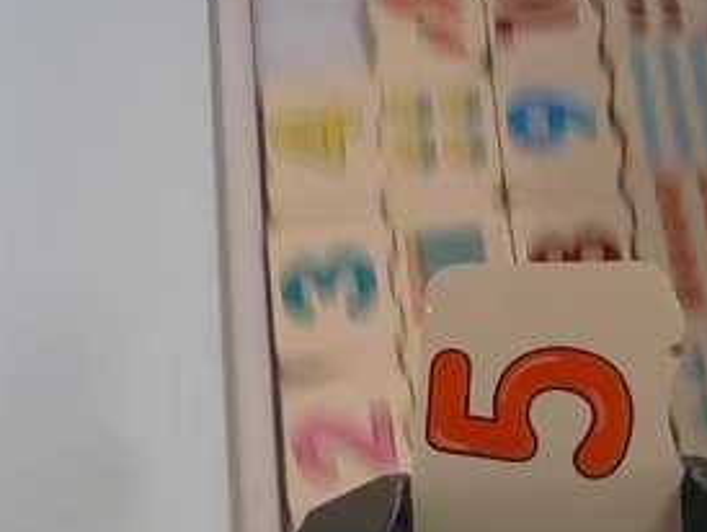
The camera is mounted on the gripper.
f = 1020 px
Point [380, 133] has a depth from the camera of 24.6 centimeters.
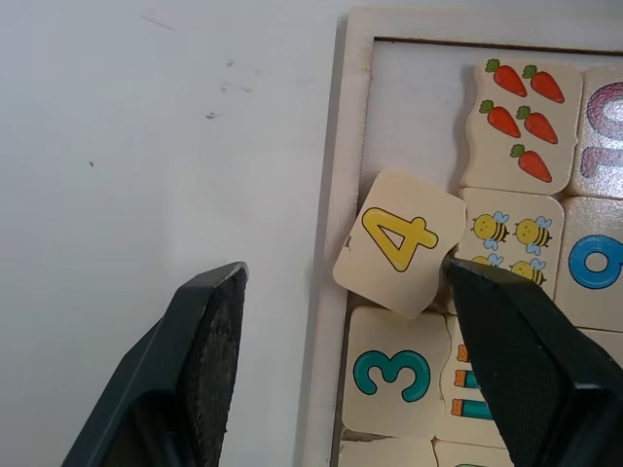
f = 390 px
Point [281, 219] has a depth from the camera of 11.4 centimeters.
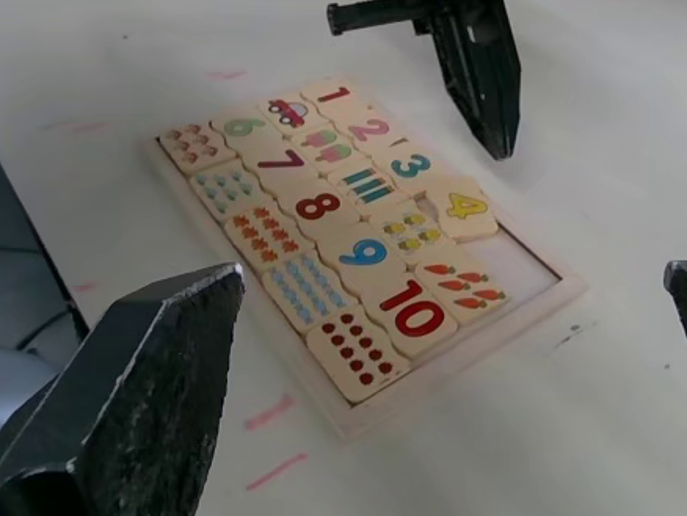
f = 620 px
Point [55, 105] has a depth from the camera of 35.9 centimeters.
